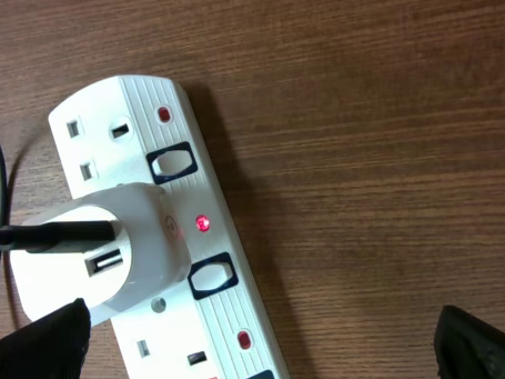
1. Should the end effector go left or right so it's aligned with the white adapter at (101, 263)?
left
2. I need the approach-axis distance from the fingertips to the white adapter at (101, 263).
3.4 cm
